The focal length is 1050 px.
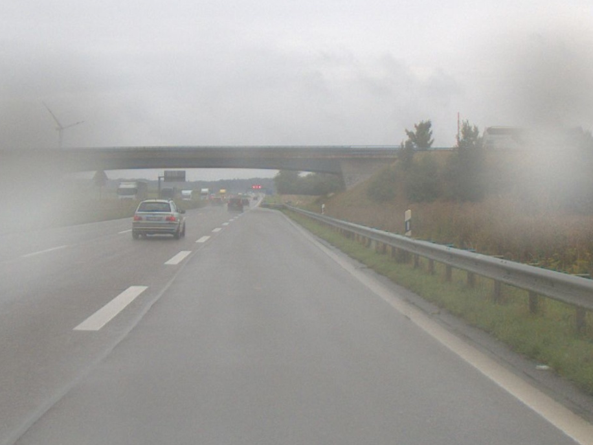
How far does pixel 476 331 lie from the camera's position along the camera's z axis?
1282 cm

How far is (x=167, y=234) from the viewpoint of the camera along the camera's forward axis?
121ft

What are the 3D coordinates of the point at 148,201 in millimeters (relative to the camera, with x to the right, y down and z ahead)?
(-5275, -705, 37121)

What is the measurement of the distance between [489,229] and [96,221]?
121ft

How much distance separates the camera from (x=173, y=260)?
2584 cm

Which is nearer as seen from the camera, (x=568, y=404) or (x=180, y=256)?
(x=568, y=404)

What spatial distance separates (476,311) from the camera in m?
14.1

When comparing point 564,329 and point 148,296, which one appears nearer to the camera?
point 564,329

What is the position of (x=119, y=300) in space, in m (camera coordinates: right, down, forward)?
(-2.62, 1.11, 15.47)

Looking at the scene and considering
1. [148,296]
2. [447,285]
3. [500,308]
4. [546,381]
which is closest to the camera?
[546,381]

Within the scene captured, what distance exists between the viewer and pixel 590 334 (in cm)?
1164

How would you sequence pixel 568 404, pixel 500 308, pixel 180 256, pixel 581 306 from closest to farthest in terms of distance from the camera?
pixel 568 404 → pixel 581 306 → pixel 500 308 → pixel 180 256

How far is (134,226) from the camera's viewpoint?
36.6m

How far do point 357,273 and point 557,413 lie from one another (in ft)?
51.7

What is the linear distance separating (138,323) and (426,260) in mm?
12021

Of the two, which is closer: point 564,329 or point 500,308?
point 564,329

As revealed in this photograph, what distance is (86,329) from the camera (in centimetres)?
1219

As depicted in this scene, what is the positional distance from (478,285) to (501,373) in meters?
8.05

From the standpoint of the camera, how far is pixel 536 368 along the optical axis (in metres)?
9.98

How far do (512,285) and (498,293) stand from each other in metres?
0.25

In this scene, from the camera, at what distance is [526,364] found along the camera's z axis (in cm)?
1022

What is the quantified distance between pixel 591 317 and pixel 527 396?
3552mm

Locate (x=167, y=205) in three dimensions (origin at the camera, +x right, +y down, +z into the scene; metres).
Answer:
(-4.53, -0.56, 36.80)
